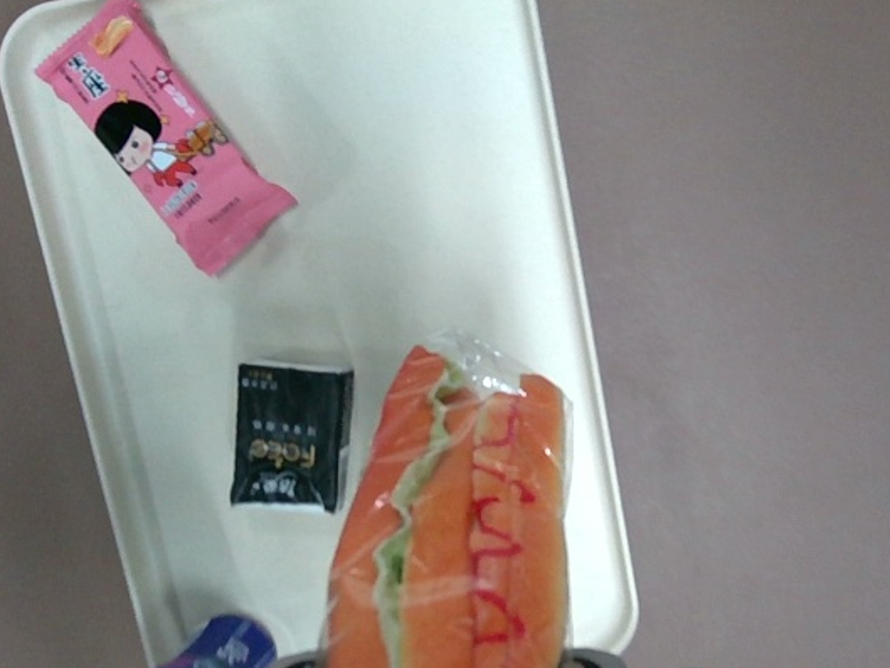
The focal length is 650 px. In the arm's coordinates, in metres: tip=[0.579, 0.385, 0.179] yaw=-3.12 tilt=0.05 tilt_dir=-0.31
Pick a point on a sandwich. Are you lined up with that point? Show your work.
Sandwich: pixel (451, 561)
Going straight down, the gripper lands at: (501, 454)
Offset right in the image ≈ 0.004 m
Offset up in the image ≈ 0.029 m (measured parallel to the ground, though from here the point appears below the landing spot)
Image right, in the arm's axes = (cos(yaw), sin(yaw)) = (cos(-3.12), sin(-3.12)) = (-1.000, -0.022)
Image up, in the arm's axes = (-sin(yaw), cos(yaw)) = (0.022, -1.000)
Move = offset right · image right + offset up · image up = 0.004 · (-1.000, -0.022) + 0.029 · (0.022, -1.000) = (-0.003, -0.029) m
Goal = tip + move = (0.579, 0.385) + (-0.003, -0.029) = (0.576, 0.356) m
Length of the move = √((-0.003)² + (-0.029)²) = 0.029 m
Lined up (within 0.02 m)? 0.029 ≥ 0.02, so no
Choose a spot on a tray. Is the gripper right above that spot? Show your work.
Tray: pixel (428, 189)
Going straight down, the gripper lands at: (501, 454)
Offset right in the image ≈ -0.035 m
Offset up in the image ≈ 0.136 m
Image right, in the arm's axes = (cos(yaw), sin(yaw)) = (cos(-3.12), sin(-3.12)) = (-1.000, -0.022)
Image up, in the arm's axes = (-sin(yaw), cos(yaw)) = (0.022, -1.000)
Move = offset right · image right + offset up · image up = -0.035 · (-1.000, -0.022) + 0.136 · (0.022, -1.000) = (0.038, -0.135) m
Goal = tip + move = (0.579, 0.385) + (0.038, -0.135) = (0.617, 0.250) m
Length of the move = √(0.038² + (-0.135)²) = 0.140 m
Lined up (within 0.02 m)? 0.140 ≥ 0.02, so no
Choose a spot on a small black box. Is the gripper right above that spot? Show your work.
Small black box: pixel (293, 436)
Going straight down, the gripper lands at: (501, 454)
Offset right in the image ≈ -0.100 m
Offset up in the image ≈ 0.015 m
Image right, in the arm's axes = (cos(yaw), sin(yaw)) = (cos(-3.12), sin(-3.12)) = (-1.000, -0.022)
Image up, in the arm's axes = (-sin(yaw), cos(yaw)) = (0.022, -1.000)
Move = offset right · image right + offset up · image up = -0.100 · (-1.000, -0.022) + 0.015 · (0.022, -1.000) = (0.100, -0.013) m
Goal = tip + move = (0.579, 0.385) + (0.100, -0.013) = (0.679, 0.372) m
Length of the move = √(0.100² + (-0.013)²) = 0.101 m
Lined up (within 0.02 m)? 0.101 ≥ 0.02, so no
